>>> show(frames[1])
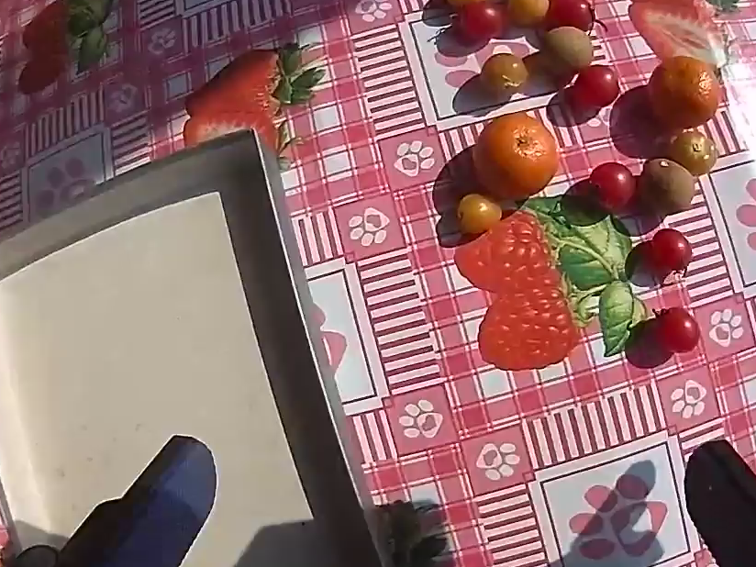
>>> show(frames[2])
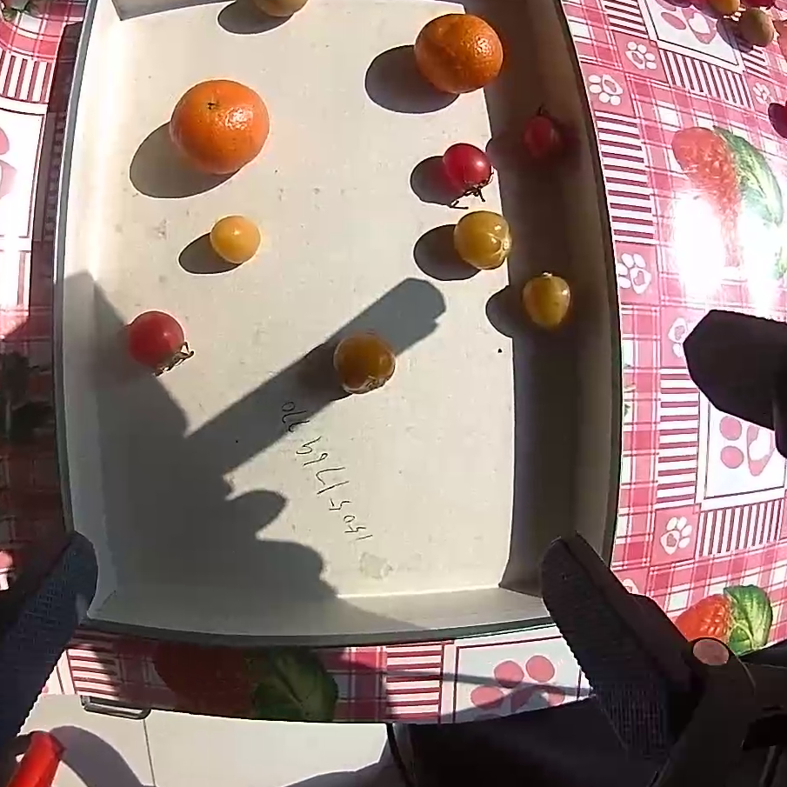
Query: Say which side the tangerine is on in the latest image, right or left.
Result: left
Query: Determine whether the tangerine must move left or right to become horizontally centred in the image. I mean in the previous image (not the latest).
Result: left
